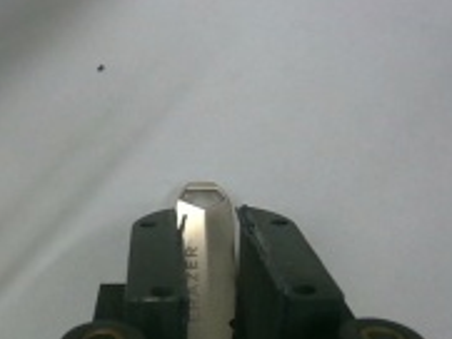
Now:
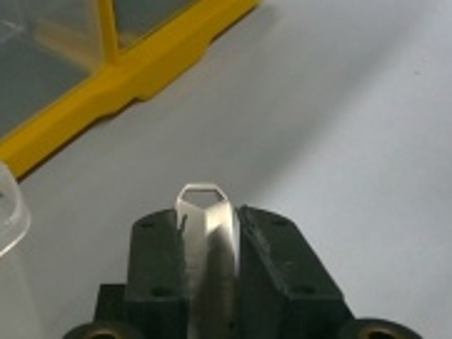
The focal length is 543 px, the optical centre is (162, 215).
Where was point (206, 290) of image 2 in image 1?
moved
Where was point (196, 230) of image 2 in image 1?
moved
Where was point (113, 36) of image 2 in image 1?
out of view
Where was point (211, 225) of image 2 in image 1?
moved
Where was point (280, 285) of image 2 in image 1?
on the gripper
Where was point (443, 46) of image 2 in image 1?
out of view
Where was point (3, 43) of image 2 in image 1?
out of view
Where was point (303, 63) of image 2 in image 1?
out of view
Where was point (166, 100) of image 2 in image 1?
out of view
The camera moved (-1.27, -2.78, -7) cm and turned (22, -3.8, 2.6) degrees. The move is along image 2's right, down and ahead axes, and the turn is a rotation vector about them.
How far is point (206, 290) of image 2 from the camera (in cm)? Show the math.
Match in image 1: it moved, so can't triangulate
Estimated depth ≈ 9.1 cm
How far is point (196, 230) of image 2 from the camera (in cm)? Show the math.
Match in image 1: it moved, so can't triangulate
Estimated depth ≈ 9.2 cm
